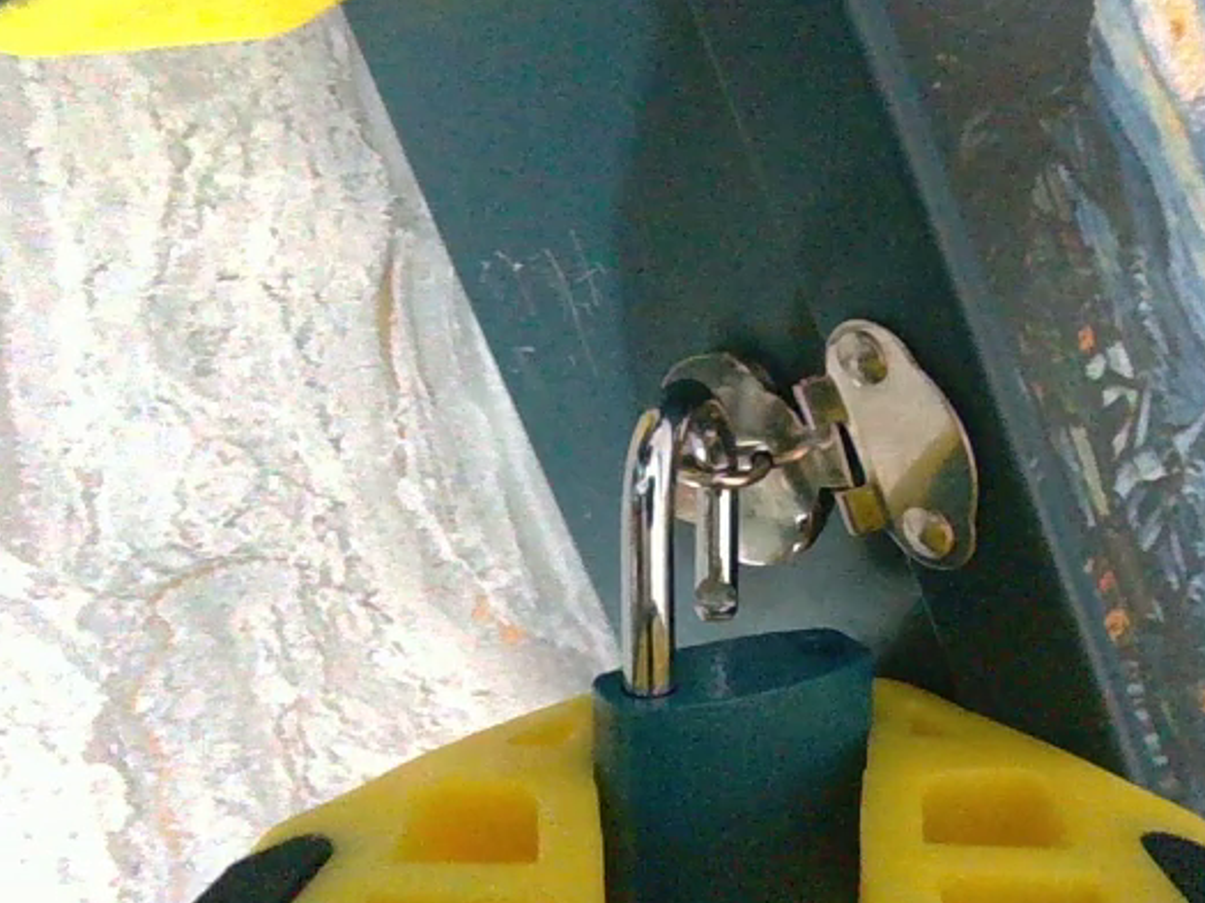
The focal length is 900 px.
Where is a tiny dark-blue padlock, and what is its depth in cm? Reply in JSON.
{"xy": [732, 741], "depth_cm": 7.3}
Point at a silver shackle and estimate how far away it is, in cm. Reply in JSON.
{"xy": [686, 423], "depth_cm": 8.3}
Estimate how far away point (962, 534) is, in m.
0.081
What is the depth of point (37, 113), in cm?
13.3
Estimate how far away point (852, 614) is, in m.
0.098
